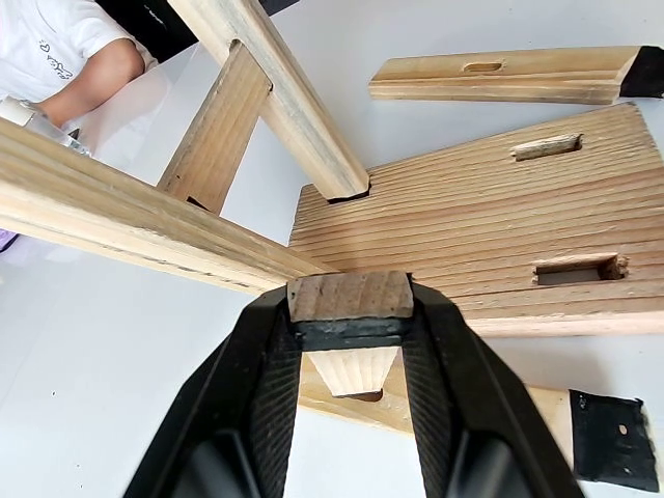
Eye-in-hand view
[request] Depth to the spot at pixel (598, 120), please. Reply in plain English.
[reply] The estimated depth of the spot at pixel (598, 120) from the camera is 18.4 cm.
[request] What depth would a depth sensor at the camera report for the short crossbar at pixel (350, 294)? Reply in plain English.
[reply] Seen from the camera, the short crossbar at pixel (350, 294) lies at a depth of 8.5 cm.
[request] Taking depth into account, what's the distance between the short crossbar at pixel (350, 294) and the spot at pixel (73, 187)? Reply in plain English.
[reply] As the crow flies, the short crossbar at pixel (350, 294) to the spot at pixel (73, 187) is 8.1 cm.
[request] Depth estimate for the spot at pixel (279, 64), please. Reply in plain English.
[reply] The distance between the lens and the spot at pixel (279, 64) is 17.7 cm.
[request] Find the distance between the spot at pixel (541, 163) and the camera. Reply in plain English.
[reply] From the viewpoint of this photo, the spot at pixel (541, 163) is 18.8 cm away.
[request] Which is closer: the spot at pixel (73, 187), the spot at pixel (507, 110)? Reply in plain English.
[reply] Of the spot at pixel (73, 187) and the spot at pixel (507, 110), the shallower in depth is the spot at pixel (73, 187).
